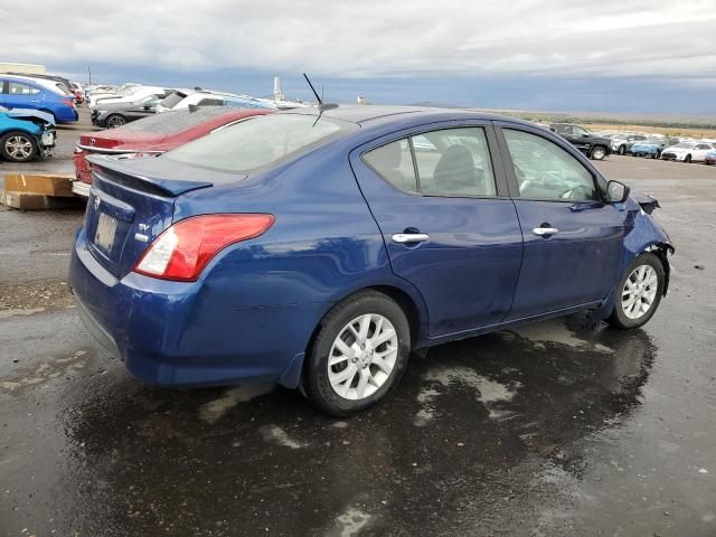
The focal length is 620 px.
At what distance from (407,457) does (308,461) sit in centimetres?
50

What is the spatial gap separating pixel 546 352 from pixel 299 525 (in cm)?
263

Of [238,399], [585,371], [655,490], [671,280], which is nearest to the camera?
[655,490]

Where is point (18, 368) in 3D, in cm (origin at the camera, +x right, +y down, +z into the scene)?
(-207, 61, 376)

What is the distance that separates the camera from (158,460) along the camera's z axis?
2936 mm

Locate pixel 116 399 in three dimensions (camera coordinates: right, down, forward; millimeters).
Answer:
(-1360, 741, 3469)

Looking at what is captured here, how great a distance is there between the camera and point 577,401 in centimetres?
383

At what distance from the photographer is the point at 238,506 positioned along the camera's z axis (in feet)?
8.68

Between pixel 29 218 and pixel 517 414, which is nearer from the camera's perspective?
pixel 517 414

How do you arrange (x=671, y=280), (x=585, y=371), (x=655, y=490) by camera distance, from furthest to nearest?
(x=671, y=280) → (x=585, y=371) → (x=655, y=490)

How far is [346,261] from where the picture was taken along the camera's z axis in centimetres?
309

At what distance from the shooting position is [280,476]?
9.43 feet

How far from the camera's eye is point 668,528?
8.77 feet

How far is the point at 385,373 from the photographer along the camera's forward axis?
350 centimetres

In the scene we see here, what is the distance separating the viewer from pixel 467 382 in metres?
3.97

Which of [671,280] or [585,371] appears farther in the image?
[671,280]

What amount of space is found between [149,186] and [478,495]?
2.12 metres

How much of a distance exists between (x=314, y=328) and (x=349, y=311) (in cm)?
21

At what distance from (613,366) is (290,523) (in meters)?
2.82

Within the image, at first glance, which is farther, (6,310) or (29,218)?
(29,218)

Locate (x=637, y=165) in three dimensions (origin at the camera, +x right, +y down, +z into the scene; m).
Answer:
(13.66, -5.07, 30.11)

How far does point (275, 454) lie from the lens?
304cm

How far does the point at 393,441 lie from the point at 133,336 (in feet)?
4.64
